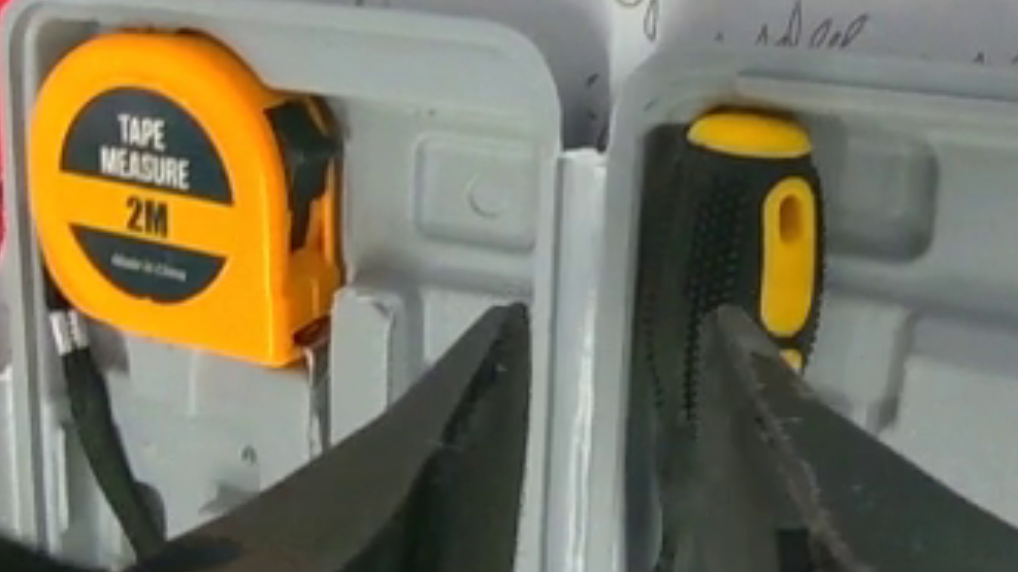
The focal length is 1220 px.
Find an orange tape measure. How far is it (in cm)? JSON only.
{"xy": [174, 196], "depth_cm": 21.6}
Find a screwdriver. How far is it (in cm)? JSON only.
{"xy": [707, 264], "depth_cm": 17.7}
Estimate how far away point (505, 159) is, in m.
0.21
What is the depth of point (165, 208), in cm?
21.7
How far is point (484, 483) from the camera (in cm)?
9.0
